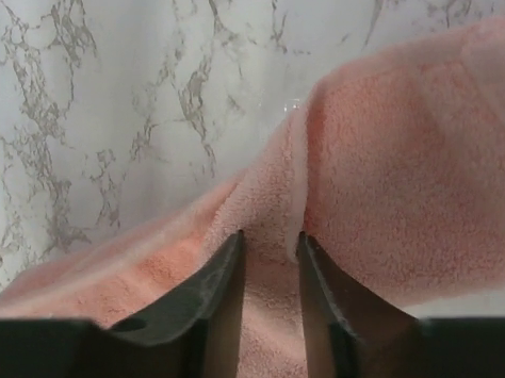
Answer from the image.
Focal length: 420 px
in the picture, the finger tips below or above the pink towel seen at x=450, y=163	Below.
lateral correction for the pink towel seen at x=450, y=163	Right.
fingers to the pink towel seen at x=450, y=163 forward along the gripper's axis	17 mm.
